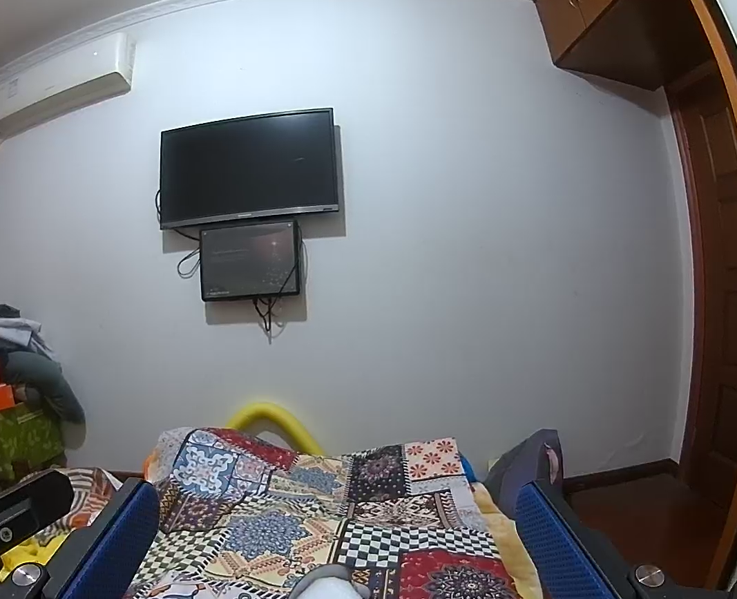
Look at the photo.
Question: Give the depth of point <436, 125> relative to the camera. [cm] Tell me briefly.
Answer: The distance between the lens and point <436, 125> is 169.3 cm.

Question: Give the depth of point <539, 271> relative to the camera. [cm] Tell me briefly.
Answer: The distance between the lens and point <539, 271> is 170.8 cm.

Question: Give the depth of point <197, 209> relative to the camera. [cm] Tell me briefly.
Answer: The distance between the lens and point <197, 209> is 158.3 cm.

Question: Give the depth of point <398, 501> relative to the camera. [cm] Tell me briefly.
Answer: The distance between the lens and point <398, 501> is 83.3 cm.

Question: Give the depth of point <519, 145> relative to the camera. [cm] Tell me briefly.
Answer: The distance between the lens and point <519, 145> is 170.7 cm.

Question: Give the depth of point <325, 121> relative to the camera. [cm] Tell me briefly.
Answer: The distance between the lens and point <325, 121> is 160.9 cm.

